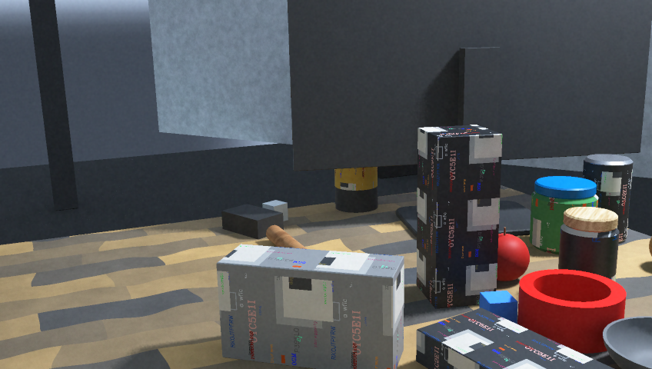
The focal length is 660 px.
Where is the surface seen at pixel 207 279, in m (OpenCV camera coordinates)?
(-0.155, 0.124, 0.865)

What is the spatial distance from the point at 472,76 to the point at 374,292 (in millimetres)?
509

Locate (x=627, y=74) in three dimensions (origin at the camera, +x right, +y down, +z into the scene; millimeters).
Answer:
(481, -176, 1060)

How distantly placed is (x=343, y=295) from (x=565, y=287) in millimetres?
276

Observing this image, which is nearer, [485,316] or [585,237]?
[485,316]

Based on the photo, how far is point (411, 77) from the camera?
3.318ft

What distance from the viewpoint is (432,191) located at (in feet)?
2.432

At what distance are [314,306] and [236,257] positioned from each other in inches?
3.70

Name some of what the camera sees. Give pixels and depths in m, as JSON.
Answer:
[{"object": "monitor", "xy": [465, 77], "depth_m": 0.996}, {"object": "box", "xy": [457, 213], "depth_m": 0.736}, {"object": "jar", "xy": [553, 206], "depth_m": 0.907}, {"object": "block", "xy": [251, 221], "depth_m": 1.026}]

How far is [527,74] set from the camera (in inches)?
40.80

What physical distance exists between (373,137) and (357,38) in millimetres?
152

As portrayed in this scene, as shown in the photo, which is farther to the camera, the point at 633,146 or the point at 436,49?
the point at 633,146

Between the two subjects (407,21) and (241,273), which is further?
(407,21)

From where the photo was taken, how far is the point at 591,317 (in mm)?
641

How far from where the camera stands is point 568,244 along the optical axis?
76.6cm

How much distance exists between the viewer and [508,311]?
700 millimetres

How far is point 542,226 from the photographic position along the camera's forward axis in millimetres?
926

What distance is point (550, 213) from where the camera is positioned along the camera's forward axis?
913 mm
